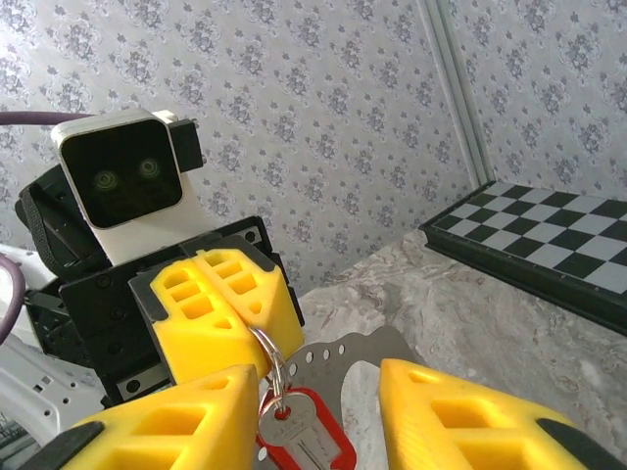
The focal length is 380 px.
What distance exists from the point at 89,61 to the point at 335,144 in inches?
17.15

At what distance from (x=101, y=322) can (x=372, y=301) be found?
0.52 meters

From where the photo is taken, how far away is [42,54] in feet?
1.90

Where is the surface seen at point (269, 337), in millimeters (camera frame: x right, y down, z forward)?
(-15, 33, 124)

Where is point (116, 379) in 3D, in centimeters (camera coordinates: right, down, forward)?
(-9.2, 6.7, 17.6)

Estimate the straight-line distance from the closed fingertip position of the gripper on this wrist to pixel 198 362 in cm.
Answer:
5.1

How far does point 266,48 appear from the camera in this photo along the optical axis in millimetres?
669

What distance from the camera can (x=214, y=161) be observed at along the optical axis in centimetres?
69.2

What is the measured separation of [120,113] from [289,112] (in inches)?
22.57

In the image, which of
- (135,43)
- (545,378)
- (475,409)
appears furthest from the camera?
(135,43)

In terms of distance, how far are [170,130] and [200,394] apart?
12.9 centimetres

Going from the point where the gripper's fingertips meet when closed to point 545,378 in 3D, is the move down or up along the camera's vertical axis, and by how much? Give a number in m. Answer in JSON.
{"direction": "down", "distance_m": 0.114}

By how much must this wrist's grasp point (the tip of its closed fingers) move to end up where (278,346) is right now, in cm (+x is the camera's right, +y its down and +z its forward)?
(-1.3, 0.2, 3.6)

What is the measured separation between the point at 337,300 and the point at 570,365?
37.3cm

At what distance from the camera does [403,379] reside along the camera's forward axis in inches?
3.11

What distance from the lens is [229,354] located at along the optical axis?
12.2cm

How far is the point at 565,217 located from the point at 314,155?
432 mm

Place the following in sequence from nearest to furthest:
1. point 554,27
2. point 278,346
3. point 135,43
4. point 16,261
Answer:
1. point 278,346
2. point 16,261
3. point 554,27
4. point 135,43

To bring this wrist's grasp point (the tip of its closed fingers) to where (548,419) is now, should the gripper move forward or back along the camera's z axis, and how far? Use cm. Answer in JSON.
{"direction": "back", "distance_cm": 3.0}

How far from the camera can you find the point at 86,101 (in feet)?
2.00

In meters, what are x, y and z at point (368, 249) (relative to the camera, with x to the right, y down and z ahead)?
(0.118, 0.030, 0.837)

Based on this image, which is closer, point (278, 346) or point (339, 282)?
point (278, 346)

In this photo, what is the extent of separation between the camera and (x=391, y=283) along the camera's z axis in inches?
25.97

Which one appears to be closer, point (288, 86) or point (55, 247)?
point (55, 247)

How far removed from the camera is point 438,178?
0.84 metres

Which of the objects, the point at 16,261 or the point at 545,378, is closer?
the point at 16,261

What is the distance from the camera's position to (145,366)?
0.602ft
